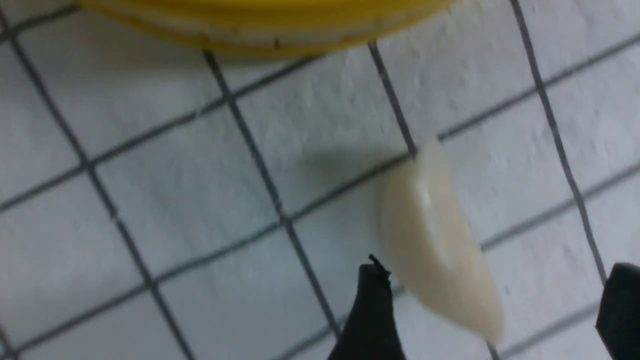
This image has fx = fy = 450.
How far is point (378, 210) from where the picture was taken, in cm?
Looks like 17.8 cm.
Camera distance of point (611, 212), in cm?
Maybe 19.2 cm.
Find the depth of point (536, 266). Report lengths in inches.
Maybe 7.5 in.
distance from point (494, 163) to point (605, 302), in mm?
About 77 mm.
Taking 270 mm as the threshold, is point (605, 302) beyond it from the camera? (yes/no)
no
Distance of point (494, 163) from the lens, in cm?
Maybe 17.9 cm.
